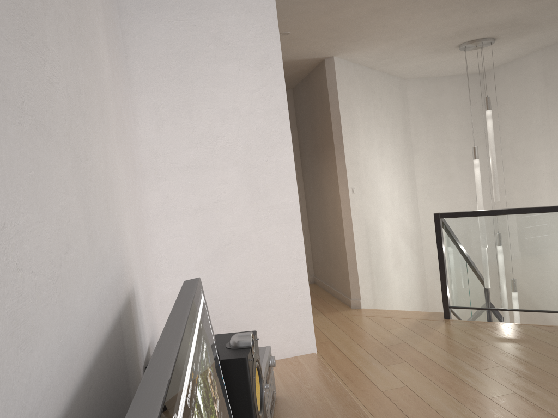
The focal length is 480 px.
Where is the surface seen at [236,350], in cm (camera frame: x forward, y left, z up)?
(117, 10, -34)

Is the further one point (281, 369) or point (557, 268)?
point (557, 268)

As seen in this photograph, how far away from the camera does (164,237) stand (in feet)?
6.11

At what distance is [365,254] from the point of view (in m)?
5.39

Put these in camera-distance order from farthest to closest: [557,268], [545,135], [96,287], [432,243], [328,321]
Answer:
[432,243], [545,135], [328,321], [557,268], [96,287]

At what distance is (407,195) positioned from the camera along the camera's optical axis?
21.9 feet

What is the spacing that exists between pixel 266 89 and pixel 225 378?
1184mm

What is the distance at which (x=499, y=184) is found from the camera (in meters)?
7.08

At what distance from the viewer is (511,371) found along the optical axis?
3.28m

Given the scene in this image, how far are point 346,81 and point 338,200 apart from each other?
131 cm

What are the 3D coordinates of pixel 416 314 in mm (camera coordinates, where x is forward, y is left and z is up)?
(4780, -1361, -1043)

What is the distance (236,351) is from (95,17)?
0.85 meters

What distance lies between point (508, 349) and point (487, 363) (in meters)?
0.32

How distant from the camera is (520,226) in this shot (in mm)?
4109

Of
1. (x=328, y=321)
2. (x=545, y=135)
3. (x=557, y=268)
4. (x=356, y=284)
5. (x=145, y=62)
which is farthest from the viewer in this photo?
(x=545, y=135)

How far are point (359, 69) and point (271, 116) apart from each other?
13.1 feet

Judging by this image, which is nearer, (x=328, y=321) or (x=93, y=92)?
(x=93, y=92)

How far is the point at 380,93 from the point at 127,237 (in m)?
5.40

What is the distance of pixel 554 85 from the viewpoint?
19.2 feet

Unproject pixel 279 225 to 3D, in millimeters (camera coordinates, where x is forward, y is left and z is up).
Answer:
(1949, -1, -65)

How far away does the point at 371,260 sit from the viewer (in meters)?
5.52

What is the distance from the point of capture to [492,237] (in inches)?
167

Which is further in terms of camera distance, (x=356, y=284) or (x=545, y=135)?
(x=545, y=135)
